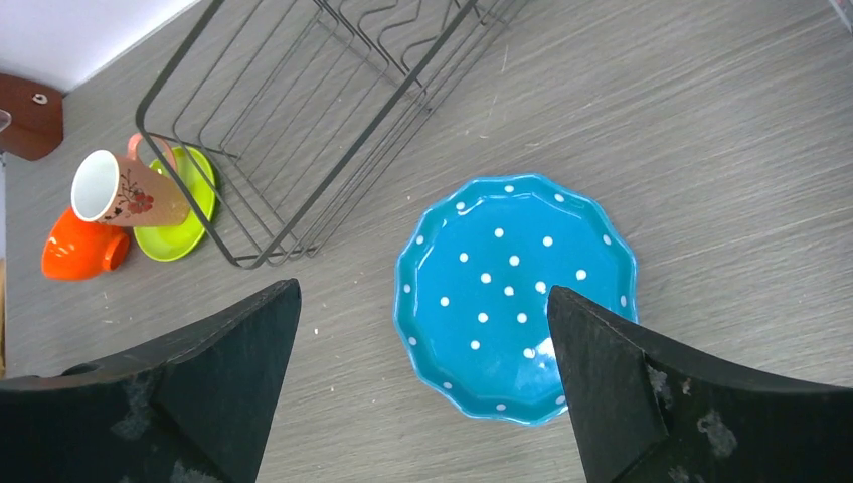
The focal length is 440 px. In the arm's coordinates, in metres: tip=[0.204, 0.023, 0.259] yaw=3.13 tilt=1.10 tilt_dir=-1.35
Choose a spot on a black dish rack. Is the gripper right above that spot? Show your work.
Black dish rack: pixel (312, 81)
Spot straight below the gripper: (534, 306)
Gap right in the image: about -0.256 m
Gap up in the image: about 0.265 m
Image right, in the arm's axes = (cos(yaw), sin(yaw)) = (cos(3.13), sin(3.13)) = (-1.000, 0.012)
Image up, in the arm's axes = (-sin(yaw), cos(yaw)) = (-0.012, -1.000)
Move = gap right * image right + gap up * image up = -0.256 * (-1.000, 0.012) + 0.265 * (-0.012, -1.000) = (0.253, -0.268) m
Target = tip + move = (0.204, 0.023) + (0.253, -0.268) = (0.457, -0.245) m
Length of the move = sqrt(0.253^2 + (-0.268)^2) = 0.369 m
Lined up (within 0.02 m)? 0.369 >= 0.02, so no
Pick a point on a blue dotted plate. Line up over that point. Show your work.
Blue dotted plate: pixel (516, 236)
Spot straight below the gripper: (534, 306)
Gap right in the image: about -0.013 m
Gap up in the image: about 0.057 m
Image right, in the arm's axes = (cos(yaw), sin(yaw)) = (cos(3.13), sin(3.13)) = (-1.000, 0.012)
Image up, in the arm's axes = (-sin(yaw), cos(yaw)) = (-0.012, -1.000)
Move = gap right * image right + gap up * image up = -0.013 * (-1.000, 0.012) + 0.057 * (-0.012, -1.000) = (0.012, -0.057) m
Target = tip + move = (0.204, 0.023) + (0.012, -0.057) = (0.216, -0.034) m
Length of the move = sqrt(0.012^2 + (-0.057)^2) = 0.058 m
Lined up to begin with (within 0.02 m)? 0.058 >= 0.02, so no
